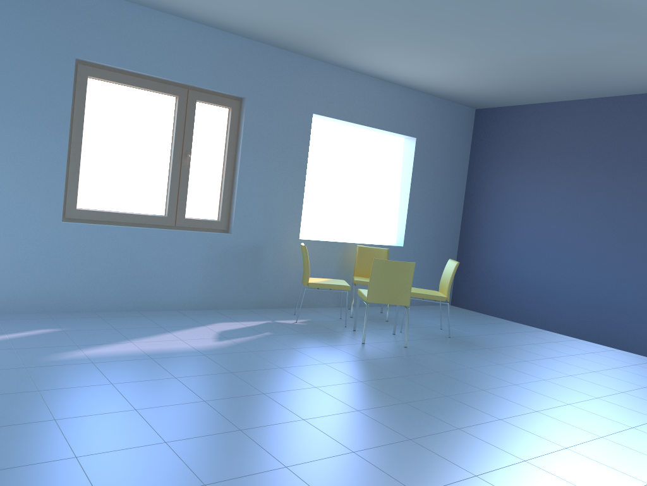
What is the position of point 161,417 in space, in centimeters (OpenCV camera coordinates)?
(-75, 81, 260)

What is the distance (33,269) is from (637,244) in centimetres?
537

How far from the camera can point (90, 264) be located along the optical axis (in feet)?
14.8

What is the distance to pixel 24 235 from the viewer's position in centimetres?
420

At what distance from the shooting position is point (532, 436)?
2.89 metres

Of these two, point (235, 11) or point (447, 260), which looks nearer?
point (235, 11)

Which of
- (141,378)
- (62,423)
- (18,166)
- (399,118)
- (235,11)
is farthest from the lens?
(399,118)

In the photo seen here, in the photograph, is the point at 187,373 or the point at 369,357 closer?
the point at 187,373

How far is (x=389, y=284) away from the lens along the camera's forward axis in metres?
4.54

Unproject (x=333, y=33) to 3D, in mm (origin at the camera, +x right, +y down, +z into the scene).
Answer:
(81, -1742, 4661)

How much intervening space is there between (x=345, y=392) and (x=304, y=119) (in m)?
3.12

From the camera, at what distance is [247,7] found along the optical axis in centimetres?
427

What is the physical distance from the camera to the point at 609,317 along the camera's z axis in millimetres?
5584

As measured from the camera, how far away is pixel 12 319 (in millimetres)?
4059

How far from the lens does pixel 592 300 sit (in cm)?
572

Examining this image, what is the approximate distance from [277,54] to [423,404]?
11.7 ft

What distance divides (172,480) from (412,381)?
1940 mm

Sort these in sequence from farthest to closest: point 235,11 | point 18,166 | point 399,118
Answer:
point 399,118 > point 235,11 > point 18,166

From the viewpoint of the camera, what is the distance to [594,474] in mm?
2505

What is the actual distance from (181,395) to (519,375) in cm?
247

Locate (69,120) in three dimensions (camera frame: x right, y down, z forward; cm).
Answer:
(-195, -94, 429)

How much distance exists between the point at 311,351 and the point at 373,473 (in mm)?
1844

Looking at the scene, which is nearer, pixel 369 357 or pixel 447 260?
pixel 369 357
